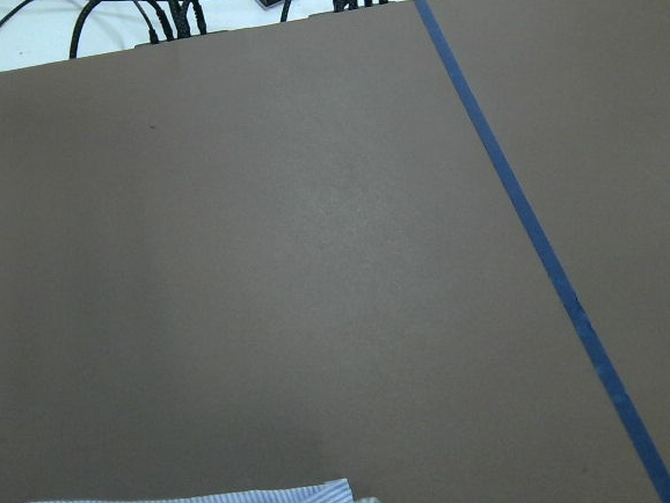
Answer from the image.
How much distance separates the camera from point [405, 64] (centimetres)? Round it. It's 39 cm away.
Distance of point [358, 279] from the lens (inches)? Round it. Approximately 12 in.
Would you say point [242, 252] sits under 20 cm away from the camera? nope
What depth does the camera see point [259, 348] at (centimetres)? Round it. About 29 cm from the camera.
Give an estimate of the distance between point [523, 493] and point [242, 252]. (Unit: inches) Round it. Just about 8 in.
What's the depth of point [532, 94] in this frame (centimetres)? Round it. Roughly 38 cm from the viewpoint.
